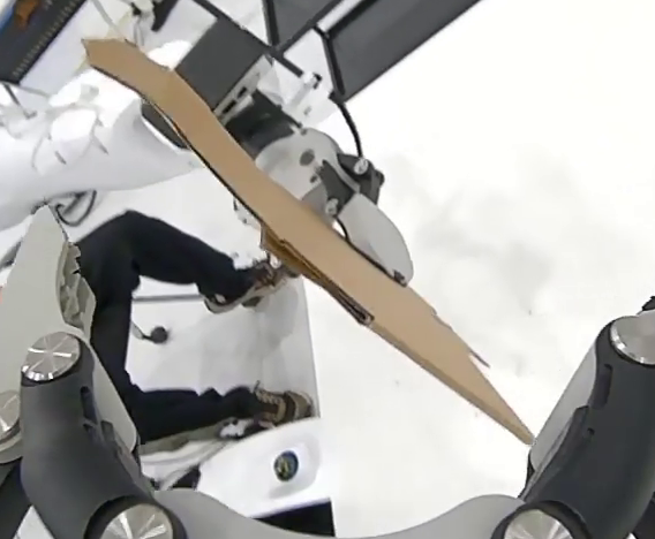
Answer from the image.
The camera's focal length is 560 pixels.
How far would I have to move to get from the surface at 171,281 to the surface at 587,458 in a straight line in inches?
53.4 inches.

Answer this for the image: the surface at 587,458 closer to the camera than the surface at 171,281?
Yes.

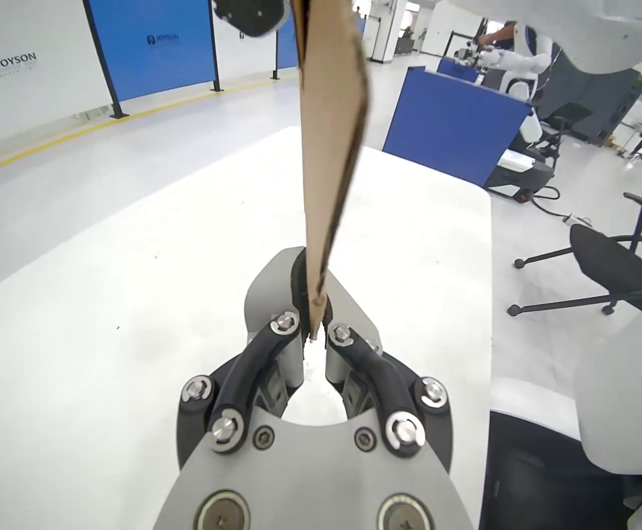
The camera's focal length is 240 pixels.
How far would I have to move to get from the surface at 71,337 to the surface at 339,237 in a straight line in inches?
14.7 inches.

Answer this for the image: the surface at 71,337 closer to the camera than the surface at 339,237?
Yes.

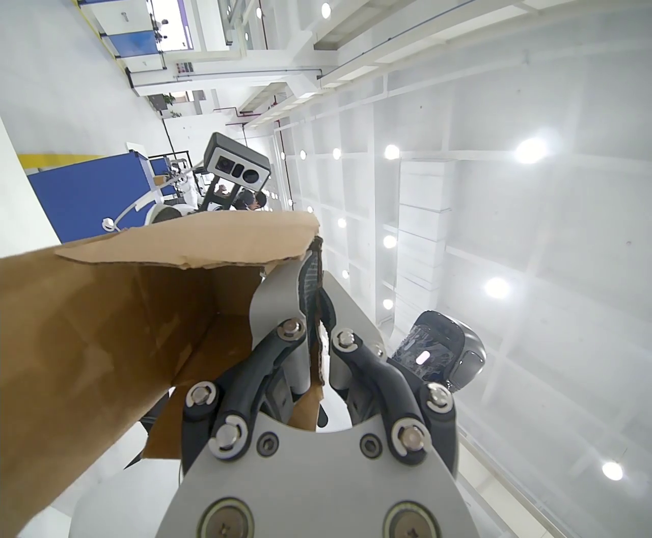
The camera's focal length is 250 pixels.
How far would I have to move to get from the surface at 450,61 to the surface at 365,284 in a straight line in inches?
171.5 inches.

Answer this for the image: the surface at 524,132 closer to the camera than the surface at 365,284?
Yes.

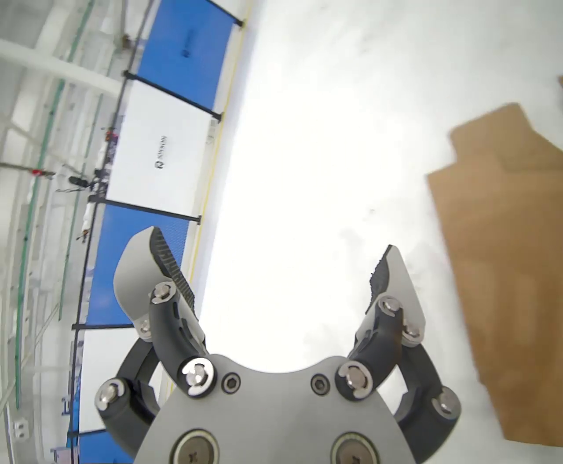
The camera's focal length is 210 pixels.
How far would I have to move to get from the surface at 226,203 to the surface at 319,80 in a straight line in inches?
10.8 inches.

Answer this for the image: the surface at 158,96 closer to the camera than the surface at 319,80?
No.

